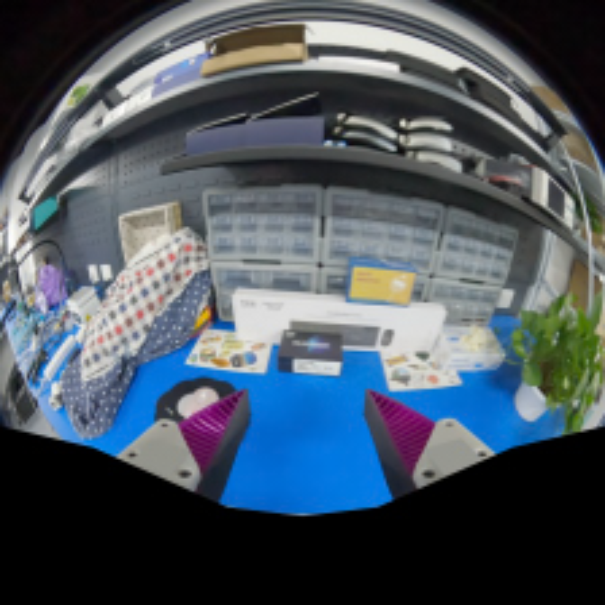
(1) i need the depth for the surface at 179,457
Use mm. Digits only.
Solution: 69
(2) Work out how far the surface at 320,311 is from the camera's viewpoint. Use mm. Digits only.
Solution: 555
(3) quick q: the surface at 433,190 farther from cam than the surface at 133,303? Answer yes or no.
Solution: Yes
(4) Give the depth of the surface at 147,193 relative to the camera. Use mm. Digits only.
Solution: 654
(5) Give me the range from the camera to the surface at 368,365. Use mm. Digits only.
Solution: 554
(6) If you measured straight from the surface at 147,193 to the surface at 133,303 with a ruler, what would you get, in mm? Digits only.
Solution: 470
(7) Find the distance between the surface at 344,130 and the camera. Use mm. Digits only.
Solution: 368
